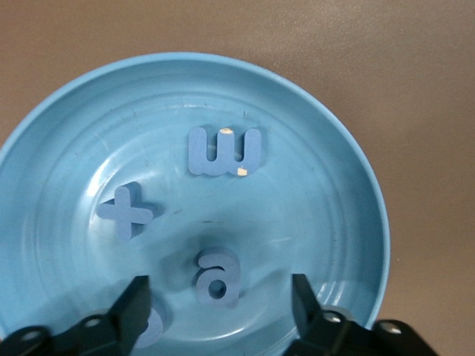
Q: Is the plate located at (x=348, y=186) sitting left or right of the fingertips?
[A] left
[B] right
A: B
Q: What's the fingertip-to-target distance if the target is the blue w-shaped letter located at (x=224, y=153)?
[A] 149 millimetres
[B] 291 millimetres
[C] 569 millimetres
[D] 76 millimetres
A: D
